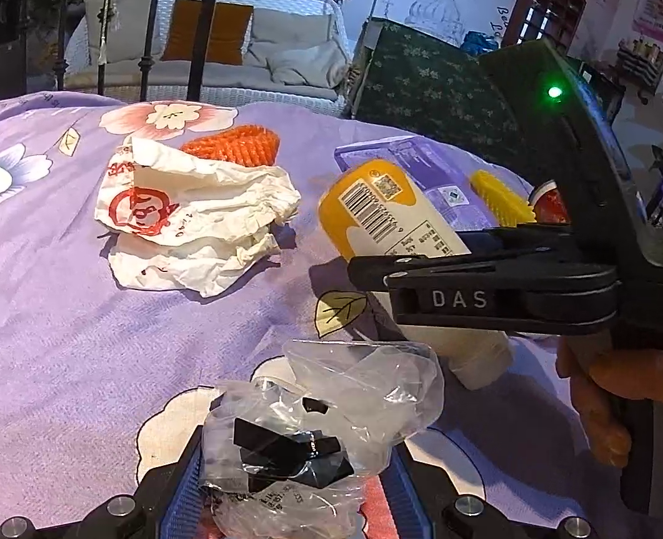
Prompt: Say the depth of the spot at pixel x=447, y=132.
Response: 233.9 cm

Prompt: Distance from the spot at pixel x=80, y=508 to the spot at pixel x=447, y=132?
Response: 259.7 cm

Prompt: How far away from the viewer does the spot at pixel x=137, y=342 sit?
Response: 17.1 cm

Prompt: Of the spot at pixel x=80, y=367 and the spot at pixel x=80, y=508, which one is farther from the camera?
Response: The spot at pixel x=80, y=367

